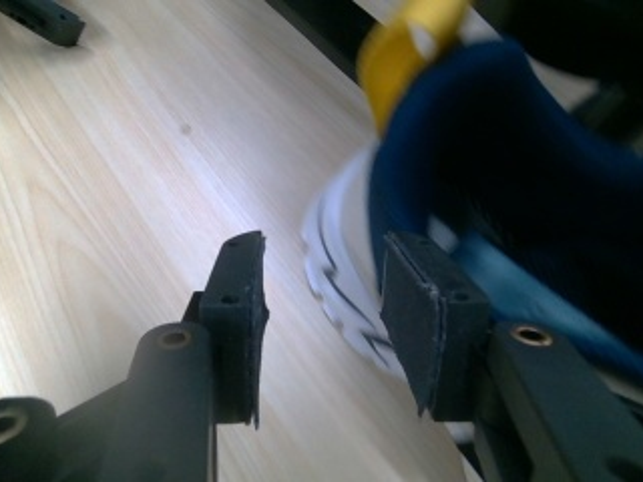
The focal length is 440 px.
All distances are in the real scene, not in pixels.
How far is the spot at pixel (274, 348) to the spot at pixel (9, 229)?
5.6 inches
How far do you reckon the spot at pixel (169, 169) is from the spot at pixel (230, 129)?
1.4 inches
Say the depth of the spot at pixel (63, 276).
7.4 inches
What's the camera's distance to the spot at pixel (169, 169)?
8.3 inches
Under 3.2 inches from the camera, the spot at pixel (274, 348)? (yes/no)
No
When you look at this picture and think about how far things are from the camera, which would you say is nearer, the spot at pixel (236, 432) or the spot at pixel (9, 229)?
The spot at pixel (236, 432)
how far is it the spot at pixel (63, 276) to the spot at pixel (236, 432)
4.1 inches
